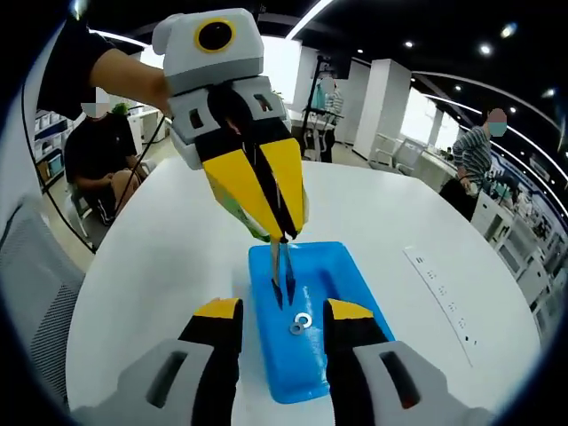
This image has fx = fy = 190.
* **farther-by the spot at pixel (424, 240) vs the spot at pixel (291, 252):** 14.0 centimetres
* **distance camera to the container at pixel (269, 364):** 14.0 centimetres
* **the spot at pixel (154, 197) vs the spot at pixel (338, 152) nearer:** The spot at pixel (154, 197)
